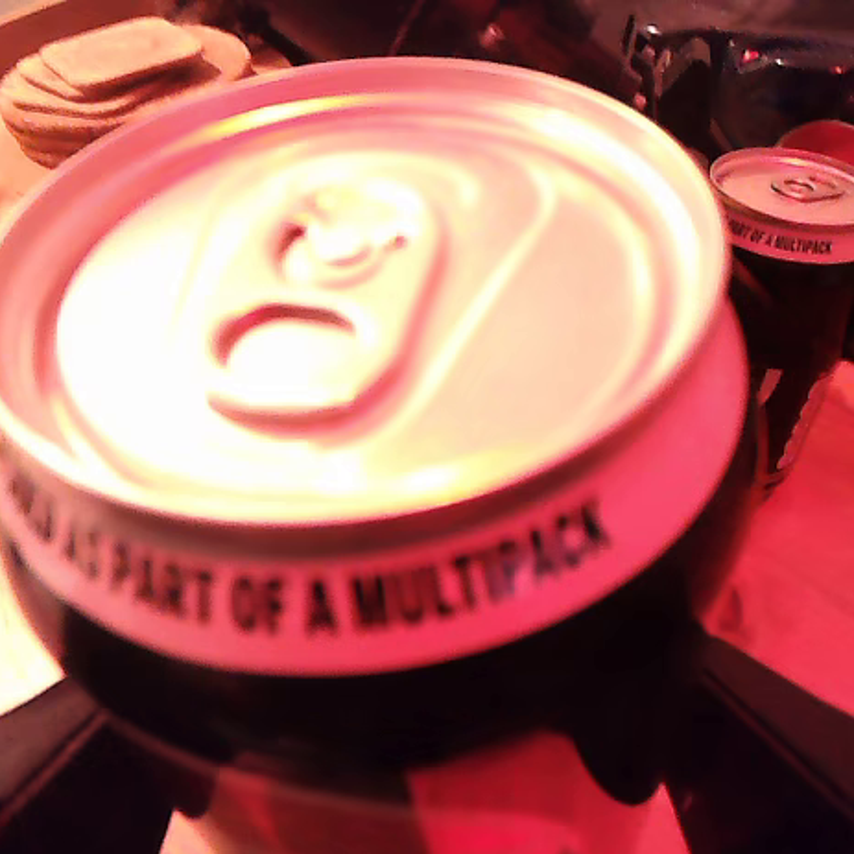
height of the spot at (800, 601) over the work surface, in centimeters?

about 0.0 centimetres

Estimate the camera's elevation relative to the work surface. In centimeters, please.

about 25.9 centimetres

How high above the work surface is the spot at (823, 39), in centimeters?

about 12.1 centimetres

